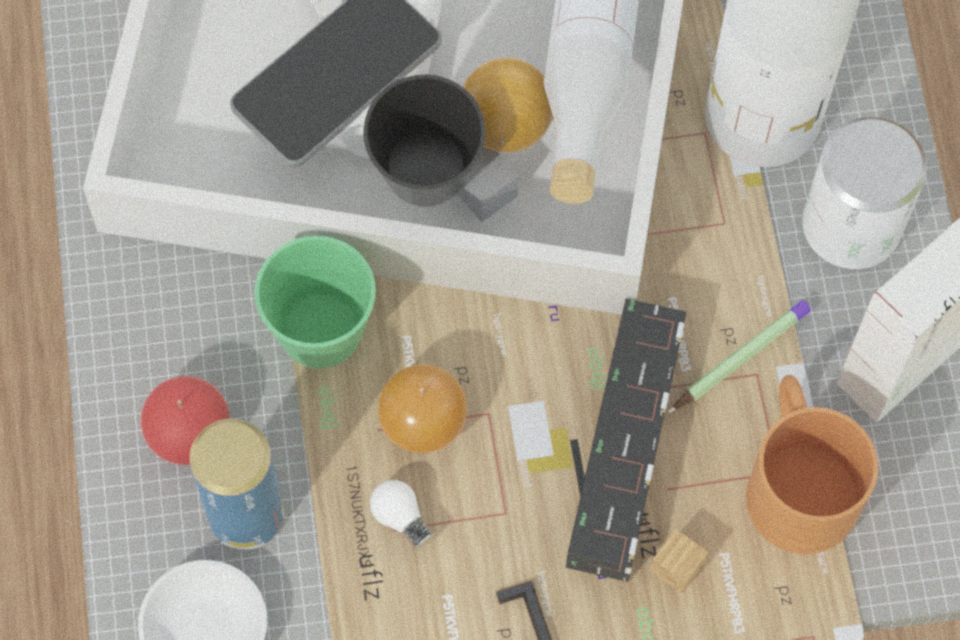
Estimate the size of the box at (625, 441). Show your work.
Real size ≈ 19.8 cm
Edges: (596, 574), (656, 305)
Size in pixels = √((656 − 596)² + (574 − 305)²) = 276 px
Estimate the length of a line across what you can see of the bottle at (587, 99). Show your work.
Real size ≈ 5.2 cm
Edges: (547, 94), (620, 104)
Size in pixels = √((620 − 547)² + (104 − 94)²) = 74 px
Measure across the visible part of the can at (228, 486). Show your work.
Real size ≈ 5.2 cm
Edges: (200, 496), (274, 472)
Size in pixels = √((274 − 200)² + (496 − 472)²) = 78 px
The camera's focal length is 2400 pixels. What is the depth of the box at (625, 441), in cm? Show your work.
Depth = focal length × real size ÷ size in pixels = 2400 × 19.8 ÷ 276 = 172.2 cm
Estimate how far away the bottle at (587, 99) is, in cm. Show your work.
Depth = focal length × real size ÷ size in pixels = 2400 × 5.2 ÷ 74 = 168.6 cm
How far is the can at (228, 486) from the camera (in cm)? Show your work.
Depth = focal length × real size ÷ size in pixels = 2400 × 5.2 ÷ 78 = 160.0 cm
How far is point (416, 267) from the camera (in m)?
1.740
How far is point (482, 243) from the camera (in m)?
1.696
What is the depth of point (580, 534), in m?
1.655
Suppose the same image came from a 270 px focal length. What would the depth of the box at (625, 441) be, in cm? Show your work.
Depth = focal length × real size ÷ size in pixels = 270 × 19.8 ÷ 276 = 19.4 cm
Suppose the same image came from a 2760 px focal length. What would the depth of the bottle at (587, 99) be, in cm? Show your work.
Depth = focal length × real size ÷ size in pixels = 2760 × 5.2 ÷ 74 = 193.9 cm
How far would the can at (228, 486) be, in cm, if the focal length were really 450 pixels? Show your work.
Depth = focal length × real size ÷ size in pixels = 450 × 5.2 ÷ 78 = 30.0 cm
